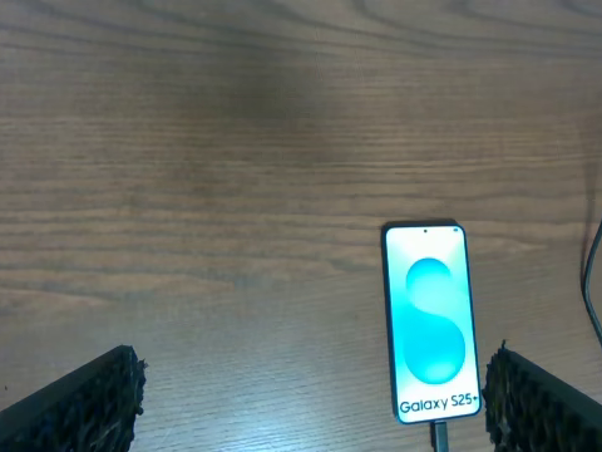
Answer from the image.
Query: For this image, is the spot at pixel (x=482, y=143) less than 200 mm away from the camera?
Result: Nope
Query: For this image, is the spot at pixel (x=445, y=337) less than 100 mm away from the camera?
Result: Nope
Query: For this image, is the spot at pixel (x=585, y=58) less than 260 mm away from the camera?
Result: Nope
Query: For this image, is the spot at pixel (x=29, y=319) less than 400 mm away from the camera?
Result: Yep
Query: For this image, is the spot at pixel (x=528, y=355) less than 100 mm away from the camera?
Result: Nope
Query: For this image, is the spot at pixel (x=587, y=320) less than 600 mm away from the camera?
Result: Yep
